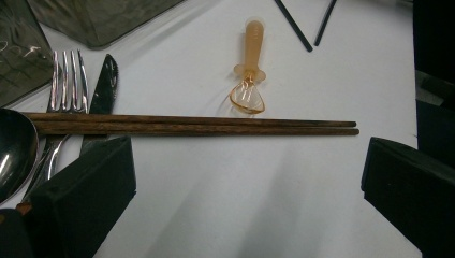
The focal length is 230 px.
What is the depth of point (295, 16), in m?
0.29
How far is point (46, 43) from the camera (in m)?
0.15
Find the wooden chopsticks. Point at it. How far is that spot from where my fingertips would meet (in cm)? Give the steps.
Where the fingertips would meet: at (247, 144), depth ≈ 11.4 cm
Wooden chopsticks: at (193, 125), depth ≈ 15.5 cm
Ahead = object depth - fingertip depth = 15.5 - 11.4 = 4.1 cm
Right of the fingertips ≈ -3.2 cm
Down from the fingertips ≈ -1.0 cm
Distance = √(ahead² + right² + down²) = √(4.1² + (-3.2)² + (-1.0)²) = 5.3 cm
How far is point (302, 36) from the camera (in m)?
0.26
